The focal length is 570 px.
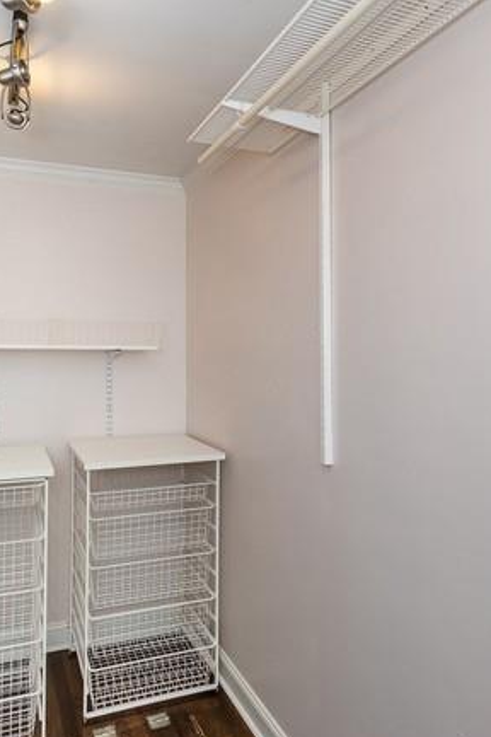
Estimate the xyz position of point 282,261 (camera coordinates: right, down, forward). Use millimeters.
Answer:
(129, -382, 2044)

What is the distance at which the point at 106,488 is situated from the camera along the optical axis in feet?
9.40

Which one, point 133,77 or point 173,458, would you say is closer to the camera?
point 133,77

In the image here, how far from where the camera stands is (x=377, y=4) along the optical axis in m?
1.20

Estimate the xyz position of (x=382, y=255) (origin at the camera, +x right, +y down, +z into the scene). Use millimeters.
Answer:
(359, -299, 1515)

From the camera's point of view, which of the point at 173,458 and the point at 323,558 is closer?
the point at 323,558

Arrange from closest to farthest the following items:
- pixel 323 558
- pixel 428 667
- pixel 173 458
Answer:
pixel 428 667, pixel 323 558, pixel 173 458

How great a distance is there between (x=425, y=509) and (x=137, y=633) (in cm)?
205

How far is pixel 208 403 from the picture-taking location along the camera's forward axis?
274cm

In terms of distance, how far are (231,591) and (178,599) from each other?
625 mm

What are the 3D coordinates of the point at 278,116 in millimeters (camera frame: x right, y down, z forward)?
(97, -749, 1686)

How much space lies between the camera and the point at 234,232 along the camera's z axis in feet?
7.99

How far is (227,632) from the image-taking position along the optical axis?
2.52 meters

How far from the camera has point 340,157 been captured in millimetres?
1685

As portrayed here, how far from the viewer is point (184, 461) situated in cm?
243

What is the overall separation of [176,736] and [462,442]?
174 centimetres

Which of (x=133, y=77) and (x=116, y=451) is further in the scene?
(x=116, y=451)

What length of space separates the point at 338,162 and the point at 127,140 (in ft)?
3.76

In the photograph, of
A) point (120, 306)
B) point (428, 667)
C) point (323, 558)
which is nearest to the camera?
point (428, 667)

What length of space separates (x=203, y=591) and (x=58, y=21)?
2333 mm

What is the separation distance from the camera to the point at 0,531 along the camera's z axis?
266 cm

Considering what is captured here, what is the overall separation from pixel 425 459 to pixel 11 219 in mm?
2229

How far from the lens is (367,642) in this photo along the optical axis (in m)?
1.60
